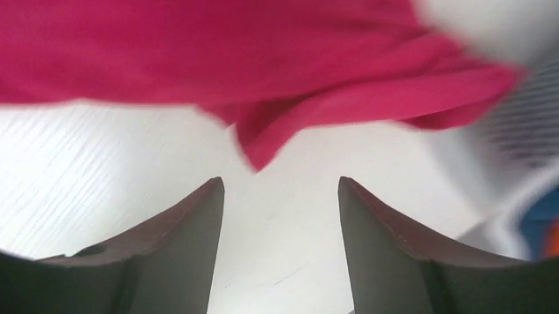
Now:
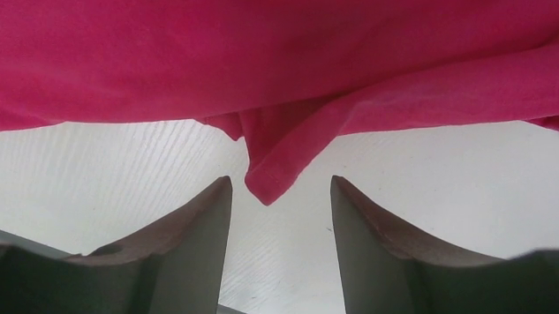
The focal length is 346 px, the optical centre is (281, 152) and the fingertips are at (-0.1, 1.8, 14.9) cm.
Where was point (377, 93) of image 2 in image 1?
[333, 95]
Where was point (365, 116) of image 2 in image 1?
[325, 112]
